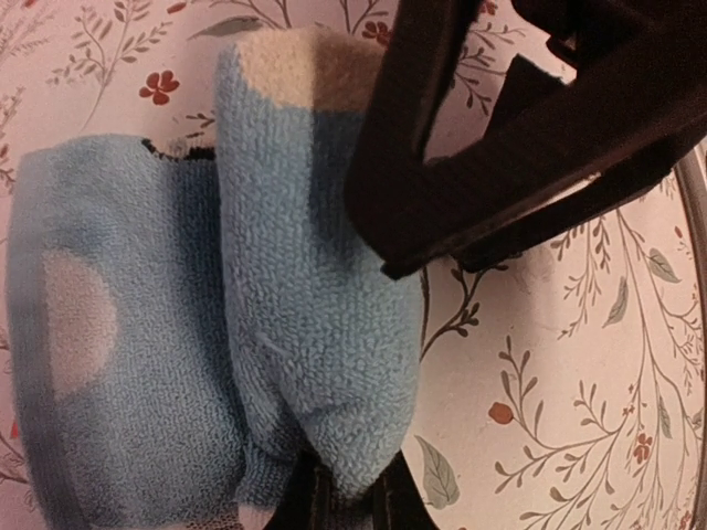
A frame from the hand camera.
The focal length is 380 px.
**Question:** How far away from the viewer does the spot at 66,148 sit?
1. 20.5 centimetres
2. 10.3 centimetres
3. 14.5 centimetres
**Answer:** 2. 10.3 centimetres

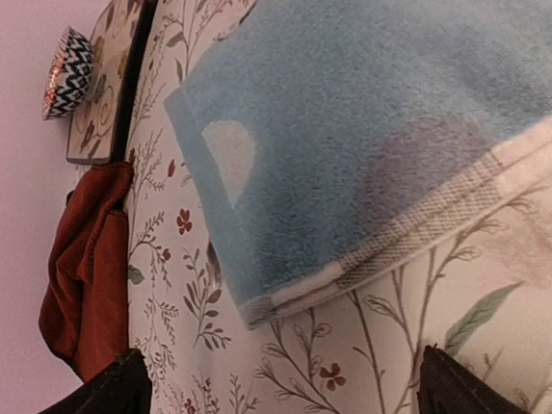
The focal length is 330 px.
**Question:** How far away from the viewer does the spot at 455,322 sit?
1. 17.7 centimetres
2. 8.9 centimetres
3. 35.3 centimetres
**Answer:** 2. 8.9 centimetres

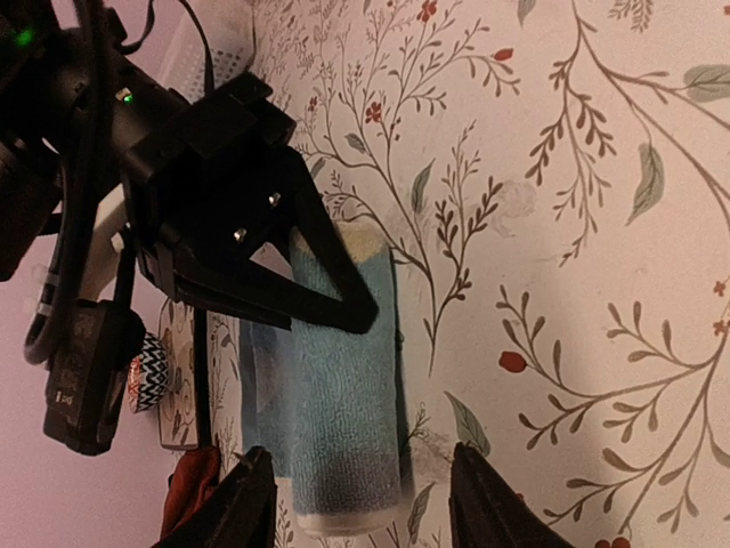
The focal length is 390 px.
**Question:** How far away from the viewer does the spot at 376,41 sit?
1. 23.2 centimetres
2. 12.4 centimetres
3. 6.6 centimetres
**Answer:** 1. 23.2 centimetres

